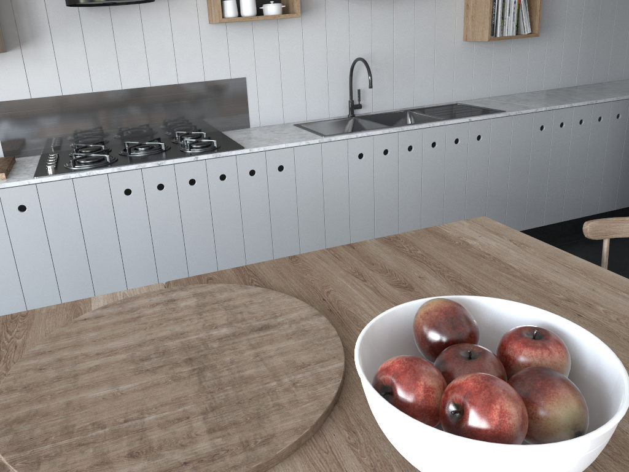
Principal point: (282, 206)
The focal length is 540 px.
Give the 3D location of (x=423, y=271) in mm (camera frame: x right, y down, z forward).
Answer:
(329, 152, 1270)

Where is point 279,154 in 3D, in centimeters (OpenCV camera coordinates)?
(-2, -27, 276)

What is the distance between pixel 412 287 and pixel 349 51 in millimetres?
2418

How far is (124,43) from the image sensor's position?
2.89m

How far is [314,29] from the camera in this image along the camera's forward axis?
3221mm

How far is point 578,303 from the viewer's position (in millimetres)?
1090

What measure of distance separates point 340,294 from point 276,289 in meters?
0.15

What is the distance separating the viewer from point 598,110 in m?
3.40

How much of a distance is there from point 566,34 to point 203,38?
8.55 feet

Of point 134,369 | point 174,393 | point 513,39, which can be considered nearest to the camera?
point 174,393

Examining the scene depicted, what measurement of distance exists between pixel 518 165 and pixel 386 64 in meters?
1.02

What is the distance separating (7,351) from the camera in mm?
1064

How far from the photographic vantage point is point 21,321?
3.85ft

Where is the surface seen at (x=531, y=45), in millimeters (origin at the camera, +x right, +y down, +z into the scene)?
(1720, -1124, 3774)

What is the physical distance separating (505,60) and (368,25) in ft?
3.59

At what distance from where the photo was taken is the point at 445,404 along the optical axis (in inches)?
23.9

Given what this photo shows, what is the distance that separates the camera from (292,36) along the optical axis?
10.5 feet

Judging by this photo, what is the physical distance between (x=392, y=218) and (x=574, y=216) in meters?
1.39

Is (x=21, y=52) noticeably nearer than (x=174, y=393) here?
No

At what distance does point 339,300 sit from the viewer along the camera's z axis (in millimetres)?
1165

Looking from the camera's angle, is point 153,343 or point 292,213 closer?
point 153,343

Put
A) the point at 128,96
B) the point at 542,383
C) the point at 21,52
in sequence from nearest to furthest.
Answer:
the point at 542,383
the point at 21,52
the point at 128,96

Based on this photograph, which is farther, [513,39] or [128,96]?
[513,39]
